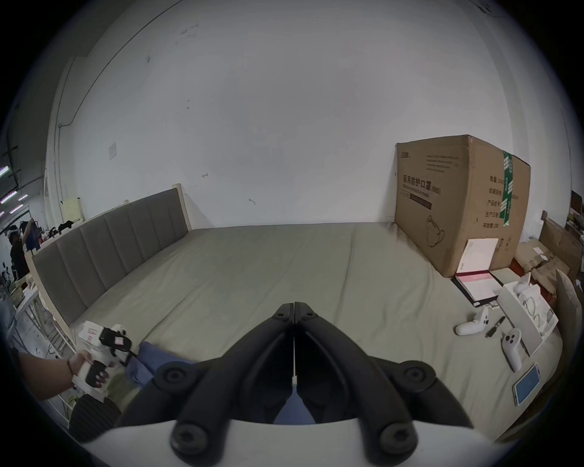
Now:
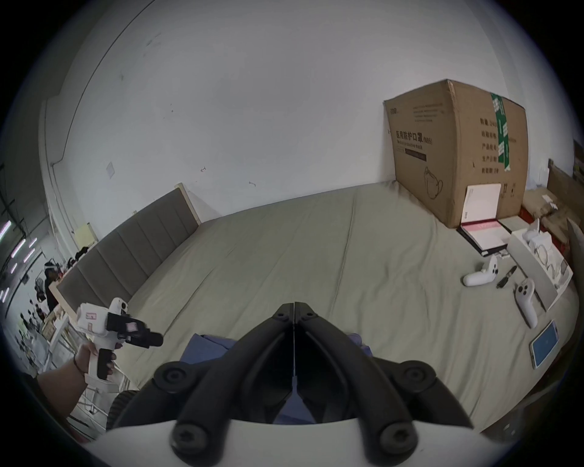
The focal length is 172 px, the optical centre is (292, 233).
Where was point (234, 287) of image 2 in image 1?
[221, 309]
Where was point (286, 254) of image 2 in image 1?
[281, 283]
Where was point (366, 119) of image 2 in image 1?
[377, 158]
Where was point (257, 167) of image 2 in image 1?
[261, 185]
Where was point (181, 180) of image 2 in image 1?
[180, 181]
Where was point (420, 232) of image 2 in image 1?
[417, 279]
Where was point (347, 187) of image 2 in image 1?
[346, 222]
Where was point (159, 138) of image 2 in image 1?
[168, 131]
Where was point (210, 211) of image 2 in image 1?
[203, 220]
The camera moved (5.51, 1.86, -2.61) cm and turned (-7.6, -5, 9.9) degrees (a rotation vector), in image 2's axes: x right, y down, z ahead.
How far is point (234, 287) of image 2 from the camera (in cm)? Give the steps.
Match in image 1: (221, 309)
Lens distortion: too large to triangulate
Depth by eye ≈ 52.5 cm
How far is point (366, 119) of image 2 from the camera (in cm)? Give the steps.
Match in image 1: (377, 158)
Lens distortion: too large to triangulate
Depth by eye ≈ 79.3 cm
